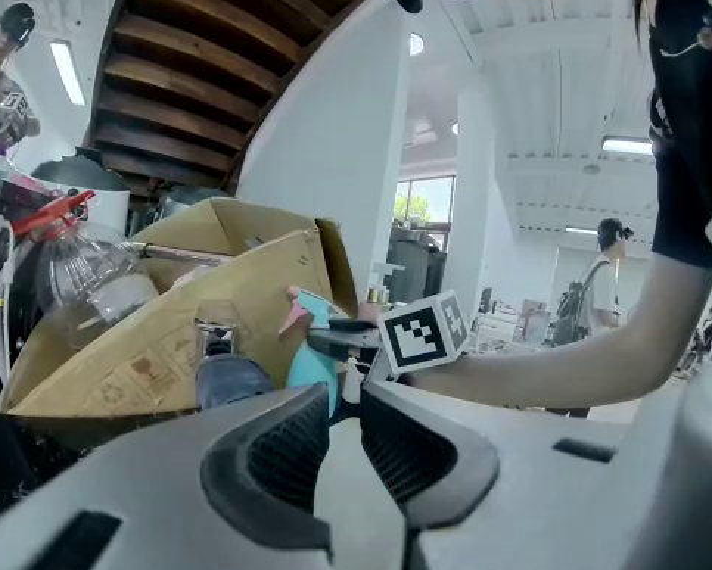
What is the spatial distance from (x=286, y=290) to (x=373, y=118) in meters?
0.948

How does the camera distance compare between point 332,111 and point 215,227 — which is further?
point 332,111

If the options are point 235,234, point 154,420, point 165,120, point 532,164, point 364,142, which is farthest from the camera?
point 532,164

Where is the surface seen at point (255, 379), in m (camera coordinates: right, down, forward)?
(-0.091, 0.088, 0.185)

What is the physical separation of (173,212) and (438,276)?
1.694m

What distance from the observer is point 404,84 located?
81.1 centimetres

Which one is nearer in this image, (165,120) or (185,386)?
(185,386)

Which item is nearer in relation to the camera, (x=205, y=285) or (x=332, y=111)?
(x=205, y=285)

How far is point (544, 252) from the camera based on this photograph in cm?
486.5

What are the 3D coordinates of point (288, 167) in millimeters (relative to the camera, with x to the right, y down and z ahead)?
(-432, -768, 1292)

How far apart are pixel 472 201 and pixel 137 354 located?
1.705 meters

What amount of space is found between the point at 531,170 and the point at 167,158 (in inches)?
161.56

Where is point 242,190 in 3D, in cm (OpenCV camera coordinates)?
(-104.5, -87.8, 180.7)

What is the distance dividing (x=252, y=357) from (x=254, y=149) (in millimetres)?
2130

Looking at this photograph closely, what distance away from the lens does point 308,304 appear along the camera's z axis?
0.311 m

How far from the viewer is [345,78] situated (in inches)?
38.79

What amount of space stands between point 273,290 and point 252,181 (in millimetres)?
1798

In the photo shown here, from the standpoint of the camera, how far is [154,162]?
4.146 feet

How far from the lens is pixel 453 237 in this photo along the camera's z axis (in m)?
1.451

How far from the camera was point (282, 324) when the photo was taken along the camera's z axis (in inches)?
12.63

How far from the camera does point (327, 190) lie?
3.344 feet

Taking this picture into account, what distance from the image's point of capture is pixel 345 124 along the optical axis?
3.166 feet

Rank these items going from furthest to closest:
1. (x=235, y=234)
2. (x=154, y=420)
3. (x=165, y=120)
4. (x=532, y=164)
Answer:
(x=532, y=164)
(x=165, y=120)
(x=235, y=234)
(x=154, y=420)
